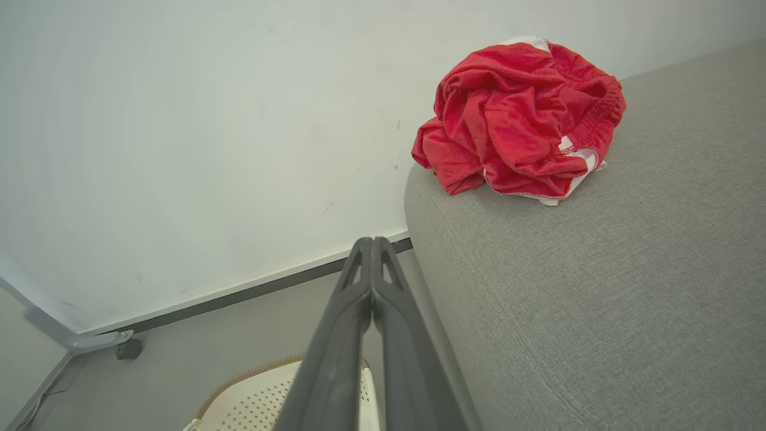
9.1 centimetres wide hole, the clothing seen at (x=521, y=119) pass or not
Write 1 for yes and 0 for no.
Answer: 0
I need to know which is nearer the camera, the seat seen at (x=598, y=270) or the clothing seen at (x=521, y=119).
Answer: seat
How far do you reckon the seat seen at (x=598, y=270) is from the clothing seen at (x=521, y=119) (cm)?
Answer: 15.0
